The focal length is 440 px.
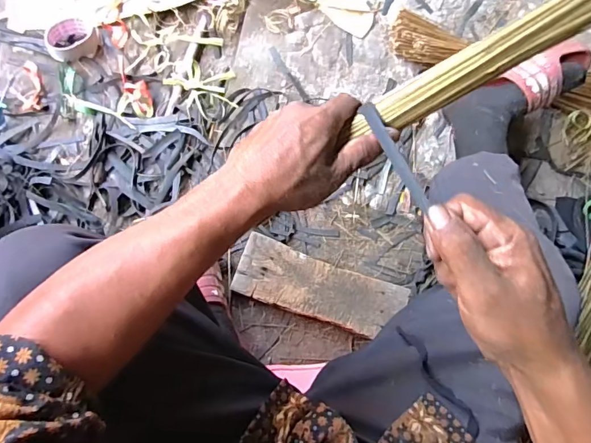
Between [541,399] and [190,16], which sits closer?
[541,399]

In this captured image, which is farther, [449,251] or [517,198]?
[517,198]

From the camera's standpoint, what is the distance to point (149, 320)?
331 millimetres

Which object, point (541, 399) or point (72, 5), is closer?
point (541, 399)

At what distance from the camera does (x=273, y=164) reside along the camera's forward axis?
0.352 m

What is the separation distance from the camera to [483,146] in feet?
2.551

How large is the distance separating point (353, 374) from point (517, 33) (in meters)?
0.401

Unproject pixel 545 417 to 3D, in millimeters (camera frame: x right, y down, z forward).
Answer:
(171, 134, 302)

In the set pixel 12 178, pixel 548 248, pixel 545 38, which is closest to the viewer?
pixel 545 38

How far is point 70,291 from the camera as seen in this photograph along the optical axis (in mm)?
305

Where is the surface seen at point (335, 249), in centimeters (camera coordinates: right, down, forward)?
(7.6, 5.3, 83.8)

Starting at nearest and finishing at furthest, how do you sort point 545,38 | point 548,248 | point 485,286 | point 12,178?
1. point 485,286
2. point 545,38
3. point 548,248
4. point 12,178

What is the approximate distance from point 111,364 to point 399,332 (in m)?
0.396

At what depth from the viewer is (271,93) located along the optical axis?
0.840 meters

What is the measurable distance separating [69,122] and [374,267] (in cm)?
66.5

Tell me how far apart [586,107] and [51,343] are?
102.6 cm

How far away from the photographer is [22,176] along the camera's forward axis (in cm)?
84.0

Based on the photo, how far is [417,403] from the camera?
1.750 feet

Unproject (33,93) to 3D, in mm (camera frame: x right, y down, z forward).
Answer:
(-519, -253, 874)

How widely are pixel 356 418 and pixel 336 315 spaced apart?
0.261 metres

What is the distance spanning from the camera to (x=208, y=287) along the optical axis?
70.2 centimetres

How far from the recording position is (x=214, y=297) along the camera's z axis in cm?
70.4

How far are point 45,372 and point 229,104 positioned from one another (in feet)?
2.189
